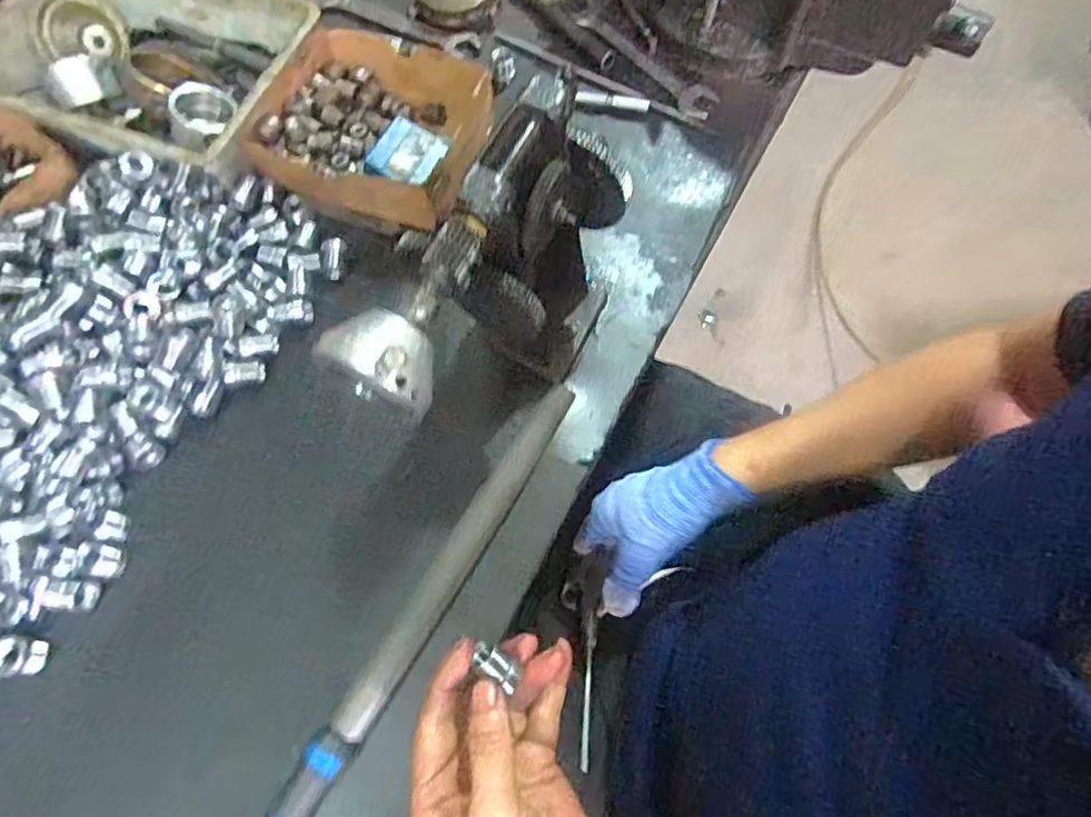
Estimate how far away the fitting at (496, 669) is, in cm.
31.2
